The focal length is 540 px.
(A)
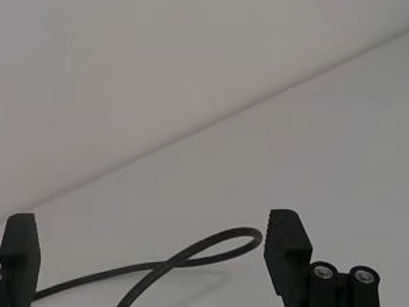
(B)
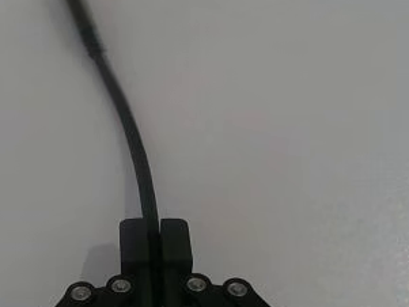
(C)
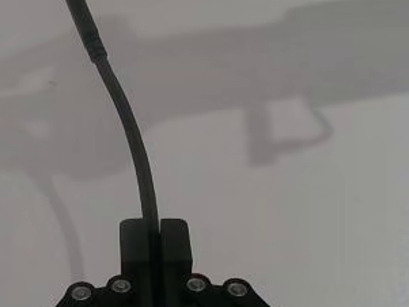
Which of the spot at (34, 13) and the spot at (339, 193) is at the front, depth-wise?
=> The spot at (339, 193).
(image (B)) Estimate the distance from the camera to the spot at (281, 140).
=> Approx. 19.4 cm.
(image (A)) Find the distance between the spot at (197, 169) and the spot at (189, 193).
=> Approx. 4.1 cm.
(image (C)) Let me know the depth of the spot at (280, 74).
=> Approx. 28.7 cm.
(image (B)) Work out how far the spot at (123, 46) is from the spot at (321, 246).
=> Approx. 10.4 cm.
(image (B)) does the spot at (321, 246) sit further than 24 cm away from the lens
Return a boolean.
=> False
